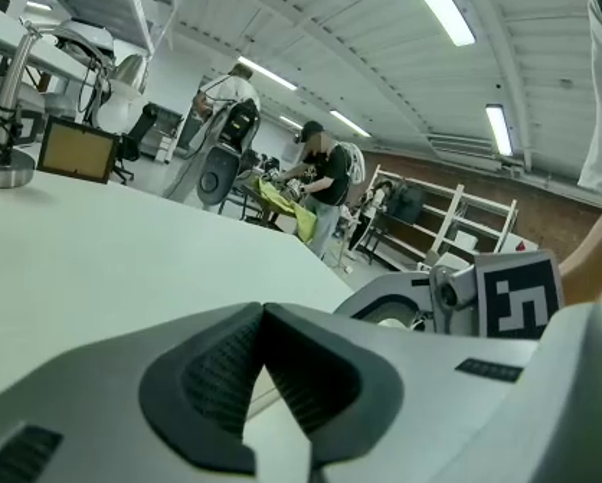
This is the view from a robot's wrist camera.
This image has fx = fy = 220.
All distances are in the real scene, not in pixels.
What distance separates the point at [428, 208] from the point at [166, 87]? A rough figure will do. 5.9 m
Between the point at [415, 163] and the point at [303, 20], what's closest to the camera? the point at [303, 20]
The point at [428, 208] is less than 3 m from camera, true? nope
